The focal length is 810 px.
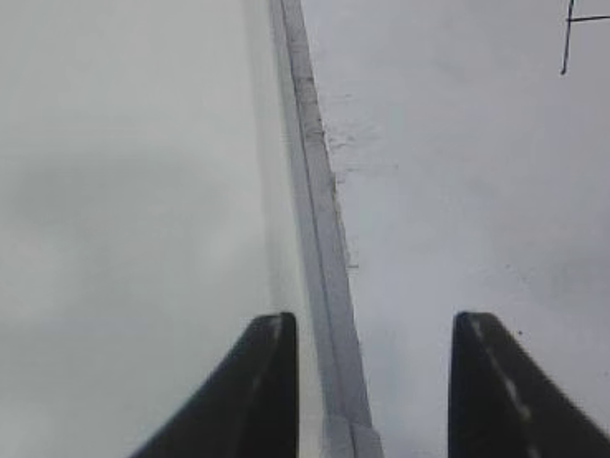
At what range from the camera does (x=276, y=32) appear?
45.0 cm

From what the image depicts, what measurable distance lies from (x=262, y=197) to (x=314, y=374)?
0.314 feet

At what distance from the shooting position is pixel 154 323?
14.05 inches

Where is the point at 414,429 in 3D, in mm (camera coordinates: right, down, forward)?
(42, 76, 319)

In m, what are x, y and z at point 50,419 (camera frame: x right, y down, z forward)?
(-0.099, 0.073, 0.336)

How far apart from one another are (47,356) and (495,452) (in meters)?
0.291

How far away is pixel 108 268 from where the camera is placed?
1.223 feet

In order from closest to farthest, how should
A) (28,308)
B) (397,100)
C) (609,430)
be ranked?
(609,430) < (28,308) < (397,100)

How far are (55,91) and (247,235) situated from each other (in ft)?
0.458

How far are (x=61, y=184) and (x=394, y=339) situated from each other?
17.8cm

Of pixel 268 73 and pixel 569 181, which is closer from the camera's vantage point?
pixel 569 181

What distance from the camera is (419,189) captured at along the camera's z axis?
0.382 metres

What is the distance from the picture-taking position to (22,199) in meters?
0.396

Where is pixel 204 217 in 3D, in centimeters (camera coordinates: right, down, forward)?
(-4.7, -0.6, 38.6)

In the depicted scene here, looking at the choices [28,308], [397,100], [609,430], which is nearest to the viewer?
[609,430]

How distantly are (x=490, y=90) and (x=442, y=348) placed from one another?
15.0cm

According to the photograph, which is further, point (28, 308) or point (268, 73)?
point (268, 73)

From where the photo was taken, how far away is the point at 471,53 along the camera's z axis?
0.431m

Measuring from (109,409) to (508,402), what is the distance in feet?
0.887

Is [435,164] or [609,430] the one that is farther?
[435,164]

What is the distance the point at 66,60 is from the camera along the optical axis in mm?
447

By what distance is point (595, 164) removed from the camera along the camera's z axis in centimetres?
38.6

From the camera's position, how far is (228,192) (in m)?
0.394
